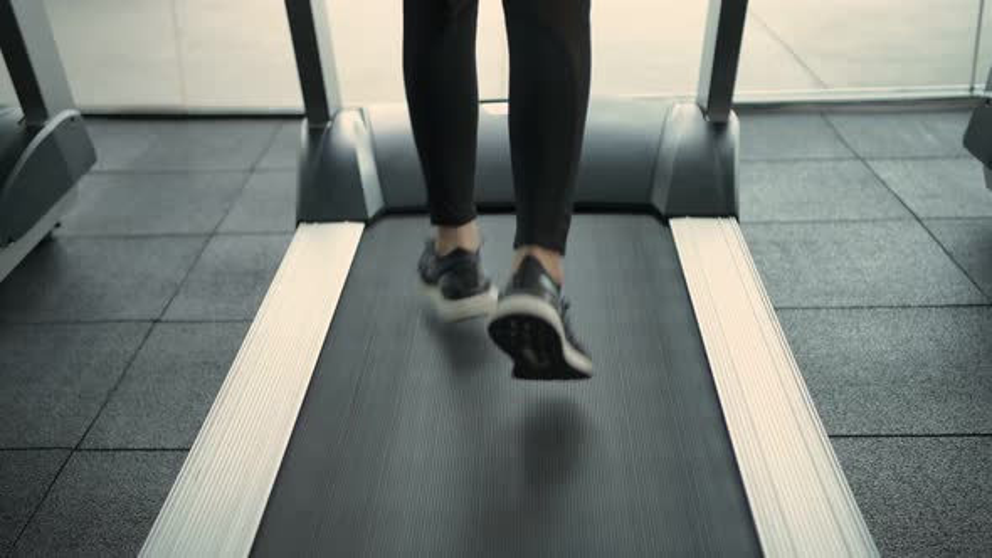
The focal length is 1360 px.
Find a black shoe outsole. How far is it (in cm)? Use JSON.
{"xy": [533, 348], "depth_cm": 209.4}
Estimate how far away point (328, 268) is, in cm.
261.1
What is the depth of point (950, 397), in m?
2.48
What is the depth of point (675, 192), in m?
2.75
